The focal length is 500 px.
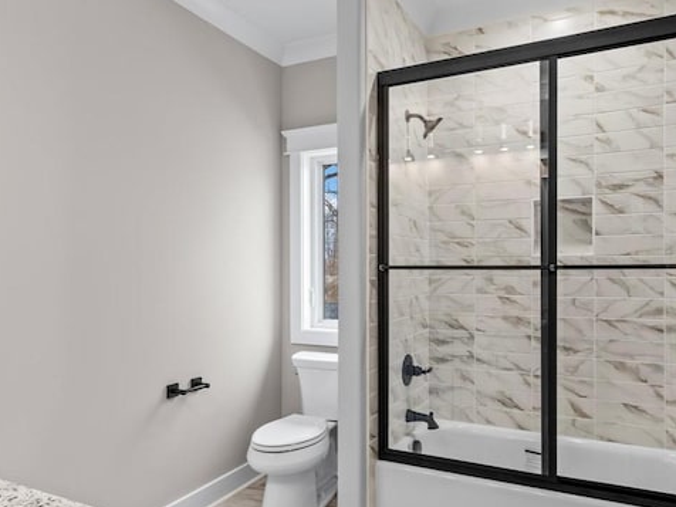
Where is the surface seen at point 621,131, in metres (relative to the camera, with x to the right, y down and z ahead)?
(1.23, -0.53, 2.12)

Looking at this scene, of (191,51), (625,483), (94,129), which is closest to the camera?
(625,483)

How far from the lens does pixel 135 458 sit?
2313 mm

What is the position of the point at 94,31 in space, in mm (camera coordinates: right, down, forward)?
(-1006, -919, 2180)

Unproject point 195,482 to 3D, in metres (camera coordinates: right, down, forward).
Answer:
(-0.73, 1.17, 2.62)

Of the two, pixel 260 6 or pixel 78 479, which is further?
pixel 260 6

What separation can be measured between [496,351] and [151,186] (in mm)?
1781

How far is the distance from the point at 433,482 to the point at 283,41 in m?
2.63

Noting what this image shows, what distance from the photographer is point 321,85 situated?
315 cm

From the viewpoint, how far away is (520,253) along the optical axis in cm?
213

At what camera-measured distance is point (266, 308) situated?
315cm

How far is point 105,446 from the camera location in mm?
2190

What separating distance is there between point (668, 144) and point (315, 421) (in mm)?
2137

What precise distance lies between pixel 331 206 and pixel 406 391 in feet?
4.64

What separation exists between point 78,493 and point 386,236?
1642mm

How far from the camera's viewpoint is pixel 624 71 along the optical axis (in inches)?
77.7

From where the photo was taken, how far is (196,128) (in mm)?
2666

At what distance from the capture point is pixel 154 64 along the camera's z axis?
8.02ft

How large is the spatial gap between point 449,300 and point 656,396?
3.23 feet

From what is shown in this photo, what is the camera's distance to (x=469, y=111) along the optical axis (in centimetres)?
224

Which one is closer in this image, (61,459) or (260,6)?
(61,459)

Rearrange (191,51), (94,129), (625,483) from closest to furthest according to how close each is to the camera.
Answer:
(625,483) → (94,129) → (191,51)

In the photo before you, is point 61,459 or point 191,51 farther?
point 191,51
